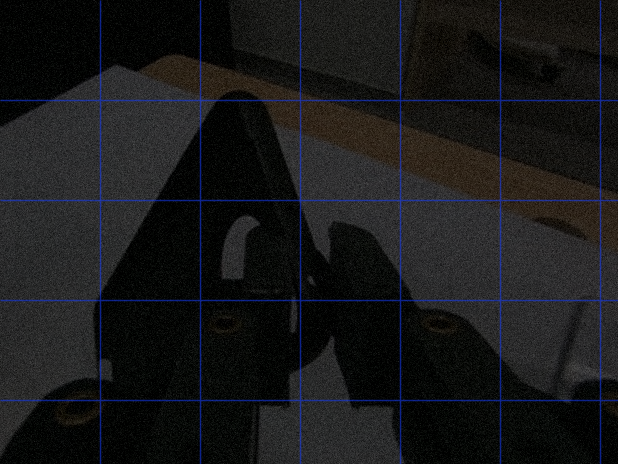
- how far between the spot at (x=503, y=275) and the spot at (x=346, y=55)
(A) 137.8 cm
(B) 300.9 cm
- A
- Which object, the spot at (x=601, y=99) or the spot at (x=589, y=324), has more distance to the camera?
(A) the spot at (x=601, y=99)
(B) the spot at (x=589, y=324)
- A
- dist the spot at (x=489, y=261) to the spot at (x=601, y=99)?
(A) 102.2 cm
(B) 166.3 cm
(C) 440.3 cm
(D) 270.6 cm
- B
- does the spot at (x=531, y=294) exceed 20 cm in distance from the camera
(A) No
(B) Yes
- B
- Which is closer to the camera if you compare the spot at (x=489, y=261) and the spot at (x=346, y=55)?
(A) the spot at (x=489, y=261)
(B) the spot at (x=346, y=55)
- A
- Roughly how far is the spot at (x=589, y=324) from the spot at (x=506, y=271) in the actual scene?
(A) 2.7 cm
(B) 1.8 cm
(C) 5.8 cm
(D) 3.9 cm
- C
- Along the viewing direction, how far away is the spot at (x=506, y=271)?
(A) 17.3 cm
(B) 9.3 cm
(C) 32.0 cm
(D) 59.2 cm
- C
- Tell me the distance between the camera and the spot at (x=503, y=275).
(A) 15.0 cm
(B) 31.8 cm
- B
